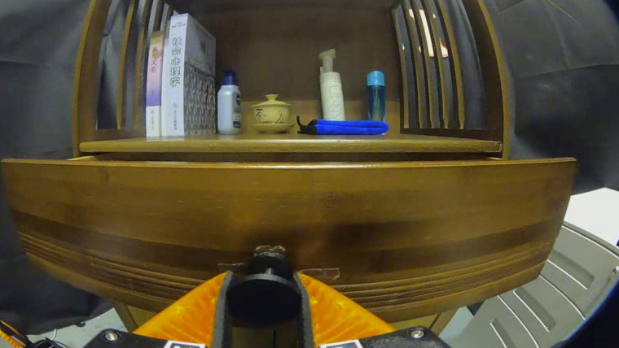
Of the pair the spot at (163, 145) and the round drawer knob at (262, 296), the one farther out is the spot at (163, 145).
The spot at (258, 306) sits 0.11 m from the camera.
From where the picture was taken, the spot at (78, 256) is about 0.16 m away.
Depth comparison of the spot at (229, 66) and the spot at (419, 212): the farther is the spot at (229, 66).
